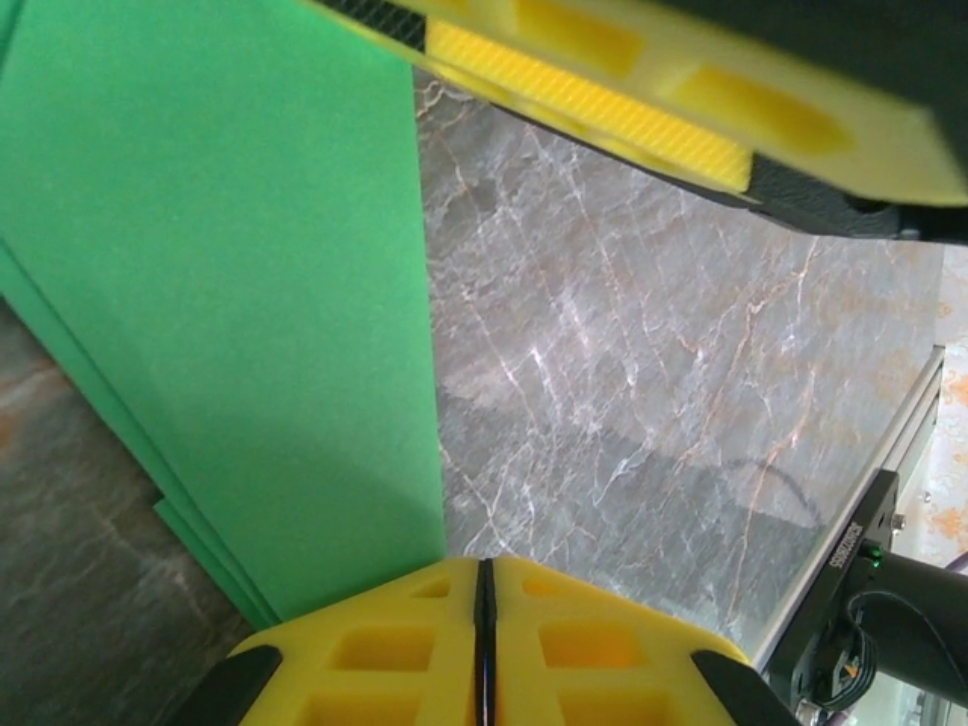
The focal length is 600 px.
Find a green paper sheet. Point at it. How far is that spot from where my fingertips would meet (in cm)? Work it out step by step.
Where the fingertips would meet: at (484, 584), depth ≈ 9.4 cm
Green paper sheet: at (209, 182), depth ≈ 5.7 cm
Forward = object depth - fingertip depth = 5.7 - 9.4 = -3.7 cm
Right of the fingertips ≈ -2.7 cm
Down from the fingertips ≈ -5.2 cm
Total distance = sqrt(forward^2 + right^2 + down^2) = sqrt((-3.7)^2 + (-2.7)^2 + (-5.2)^2) = 6.9 cm
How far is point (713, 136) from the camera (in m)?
0.064
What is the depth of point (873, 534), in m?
0.353
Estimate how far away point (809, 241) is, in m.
0.215
